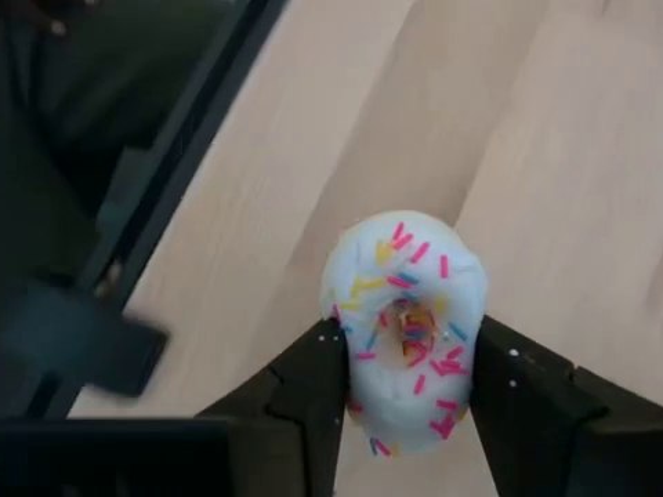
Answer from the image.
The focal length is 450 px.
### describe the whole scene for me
Two black gripper fingers are on either side of a donut with white icing and pink, yellow and blue sprinkles. Below is a pale wood-grain surface with a dark edge on the left. Past that edge it's dark and blurry, with what looks like part of a person in the top left corner.

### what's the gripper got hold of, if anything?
a donut with white icing and sprinkles

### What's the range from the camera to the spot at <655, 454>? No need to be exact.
4 centimetres

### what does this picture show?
A wrist camera view of black gripper fingers around a white-iced donut with colorful sprinkles, above a light wood surface.

